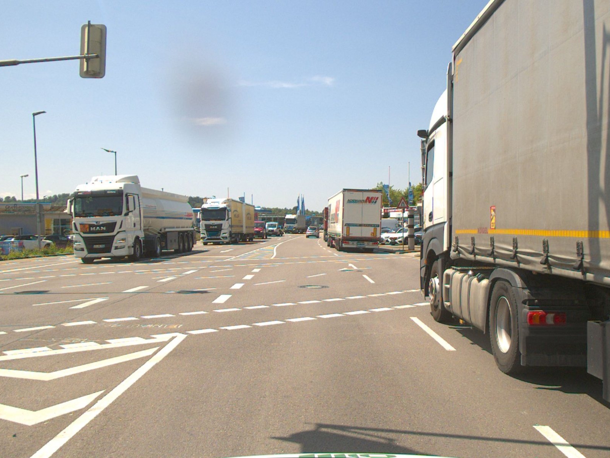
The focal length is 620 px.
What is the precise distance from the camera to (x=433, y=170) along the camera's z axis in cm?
1086

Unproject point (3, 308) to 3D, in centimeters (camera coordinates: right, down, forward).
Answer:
(-577, 146, 1186)

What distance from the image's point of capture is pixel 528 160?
19.5 ft

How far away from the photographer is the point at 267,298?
13365mm

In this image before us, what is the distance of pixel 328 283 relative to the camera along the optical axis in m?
16.7

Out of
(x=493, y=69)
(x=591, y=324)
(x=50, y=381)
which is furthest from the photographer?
(x=493, y=69)

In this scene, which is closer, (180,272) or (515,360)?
(515,360)

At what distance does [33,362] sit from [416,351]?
176 inches

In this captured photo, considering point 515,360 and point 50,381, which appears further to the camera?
point 515,360

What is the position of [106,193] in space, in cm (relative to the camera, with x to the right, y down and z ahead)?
(-894, -152, 2780)

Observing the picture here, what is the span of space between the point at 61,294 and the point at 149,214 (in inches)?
688

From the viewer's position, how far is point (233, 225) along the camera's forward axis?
57362mm

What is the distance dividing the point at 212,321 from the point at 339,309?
8.84ft

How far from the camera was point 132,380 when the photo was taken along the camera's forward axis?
6149mm

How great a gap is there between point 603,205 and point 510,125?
228cm

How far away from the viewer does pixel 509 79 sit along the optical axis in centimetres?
658

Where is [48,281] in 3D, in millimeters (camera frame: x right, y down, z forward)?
(-7510, 1457, 18180)

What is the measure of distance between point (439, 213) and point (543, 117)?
15.0ft

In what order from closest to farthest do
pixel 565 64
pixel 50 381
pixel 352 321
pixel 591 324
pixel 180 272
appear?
pixel 565 64 → pixel 591 324 → pixel 50 381 → pixel 352 321 → pixel 180 272

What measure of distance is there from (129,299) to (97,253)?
51.5ft

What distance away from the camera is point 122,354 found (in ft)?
23.9

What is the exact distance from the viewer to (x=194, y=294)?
14.0m

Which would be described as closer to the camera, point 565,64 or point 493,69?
point 565,64
